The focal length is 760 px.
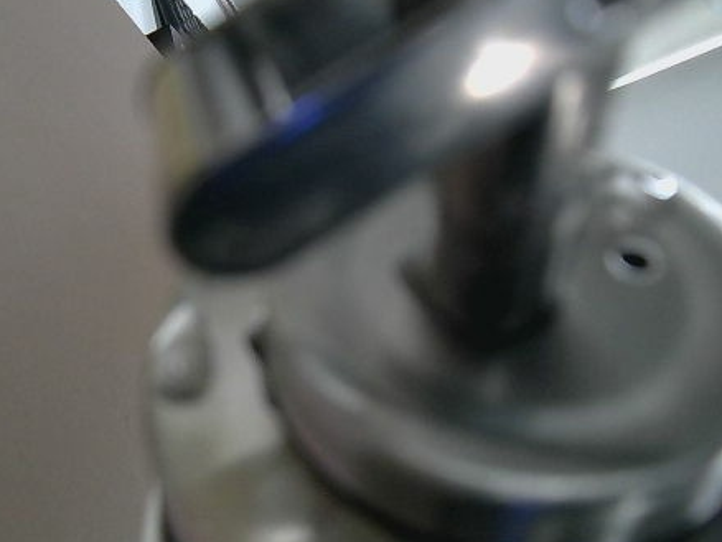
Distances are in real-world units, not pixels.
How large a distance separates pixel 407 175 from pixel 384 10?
0.020m

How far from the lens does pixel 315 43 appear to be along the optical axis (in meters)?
0.092

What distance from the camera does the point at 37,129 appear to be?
0.406 metres

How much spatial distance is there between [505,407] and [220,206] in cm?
6.2

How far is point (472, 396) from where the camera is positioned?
4.89 inches

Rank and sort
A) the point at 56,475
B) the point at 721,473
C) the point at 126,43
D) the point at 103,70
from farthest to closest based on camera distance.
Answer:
the point at 126,43, the point at 103,70, the point at 56,475, the point at 721,473

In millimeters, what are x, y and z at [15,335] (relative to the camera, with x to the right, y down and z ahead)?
(-151, 28, 327)

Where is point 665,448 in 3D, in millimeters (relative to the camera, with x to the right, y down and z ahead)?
(47, 28, 119)

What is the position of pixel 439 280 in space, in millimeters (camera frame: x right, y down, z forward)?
(13, 2, 130)

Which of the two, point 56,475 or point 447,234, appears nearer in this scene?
point 447,234

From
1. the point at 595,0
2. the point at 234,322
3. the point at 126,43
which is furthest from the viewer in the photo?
the point at 126,43

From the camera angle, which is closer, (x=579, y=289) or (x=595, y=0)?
(x=595, y=0)

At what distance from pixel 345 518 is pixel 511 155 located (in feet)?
0.202

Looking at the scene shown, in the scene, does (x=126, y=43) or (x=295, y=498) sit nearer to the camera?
(x=295, y=498)

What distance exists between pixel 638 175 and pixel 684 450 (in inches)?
2.31

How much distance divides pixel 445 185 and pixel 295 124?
4.2 cm

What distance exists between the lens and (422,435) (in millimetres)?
118

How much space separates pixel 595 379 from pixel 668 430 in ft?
0.044

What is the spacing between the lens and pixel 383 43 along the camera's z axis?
86 mm

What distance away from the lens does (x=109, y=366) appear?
0.387m

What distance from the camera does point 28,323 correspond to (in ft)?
1.111

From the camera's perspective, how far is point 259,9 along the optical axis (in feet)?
0.299

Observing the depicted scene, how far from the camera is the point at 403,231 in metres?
0.137
